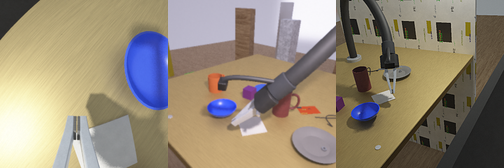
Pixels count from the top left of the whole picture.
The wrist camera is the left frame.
Operator: Lateral offset direction of the bowl at (154, 70) relative to the TCP: left or right?
Robot: Right
Operator: how far ahead along the gripper direction is the bowl at (154, 70)
[cm] No need to be exact.
Robot: 8 cm
Operator: In order to align with the tile at (111, 144), should the arm translate left or right?
Robot: Right
